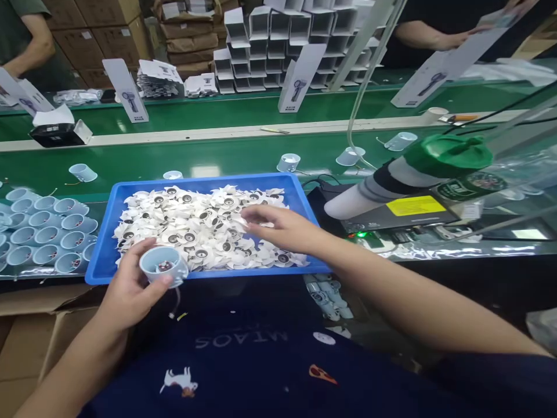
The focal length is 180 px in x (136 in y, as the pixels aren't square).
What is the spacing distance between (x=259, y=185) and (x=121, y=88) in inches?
26.90

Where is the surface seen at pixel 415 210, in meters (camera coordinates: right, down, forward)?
(0.272, 0.005, 0.527)

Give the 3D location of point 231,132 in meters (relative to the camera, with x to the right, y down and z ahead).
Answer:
(-0.174, -0.385, 0.673)

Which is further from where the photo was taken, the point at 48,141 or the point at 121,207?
the point at 48,141

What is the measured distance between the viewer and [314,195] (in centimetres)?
52.7

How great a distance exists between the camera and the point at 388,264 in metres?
0.272

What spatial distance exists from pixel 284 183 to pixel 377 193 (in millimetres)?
235

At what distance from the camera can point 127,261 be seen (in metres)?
0.178

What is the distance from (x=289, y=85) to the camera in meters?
0.734

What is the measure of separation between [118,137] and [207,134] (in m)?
0.348

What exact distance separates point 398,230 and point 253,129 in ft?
1.972

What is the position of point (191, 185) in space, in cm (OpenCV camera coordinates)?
(-22.2, -8.4, 43.6)

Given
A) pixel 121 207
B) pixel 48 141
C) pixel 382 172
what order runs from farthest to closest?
pixel 48 141 → pixel 121 207 → pixel 382 172

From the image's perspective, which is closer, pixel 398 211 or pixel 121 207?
pixel 121 207

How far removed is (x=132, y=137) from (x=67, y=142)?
0.231 meters

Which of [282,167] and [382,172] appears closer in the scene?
[382,172]

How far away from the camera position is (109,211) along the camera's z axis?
0.304 meters

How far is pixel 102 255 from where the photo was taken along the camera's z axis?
0.261 m

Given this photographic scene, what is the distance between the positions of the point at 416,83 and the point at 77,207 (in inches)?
50.51

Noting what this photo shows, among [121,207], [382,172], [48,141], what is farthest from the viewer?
[48,141]

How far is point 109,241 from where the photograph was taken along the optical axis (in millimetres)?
283

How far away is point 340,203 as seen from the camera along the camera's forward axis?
38.4 centimetres

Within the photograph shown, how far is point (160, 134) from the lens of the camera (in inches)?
23.82
